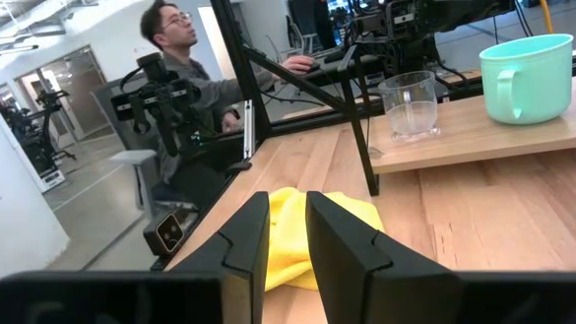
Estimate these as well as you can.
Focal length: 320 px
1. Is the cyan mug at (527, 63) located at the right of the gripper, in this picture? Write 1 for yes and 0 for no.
1
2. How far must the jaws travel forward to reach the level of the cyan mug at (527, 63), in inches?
10.6 inches more.
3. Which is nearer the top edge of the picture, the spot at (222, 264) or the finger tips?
The finger tips are nearer the top of the picture than the spot at (222, 264).
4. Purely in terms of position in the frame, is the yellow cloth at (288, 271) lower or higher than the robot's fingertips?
In the frame, the yellow cloth at (288, 271) appears lower than the robot's fingertips.
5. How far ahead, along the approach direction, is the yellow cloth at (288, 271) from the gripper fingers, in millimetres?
Approximately 161 millimetres.
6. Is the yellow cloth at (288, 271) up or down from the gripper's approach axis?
You'd move down.
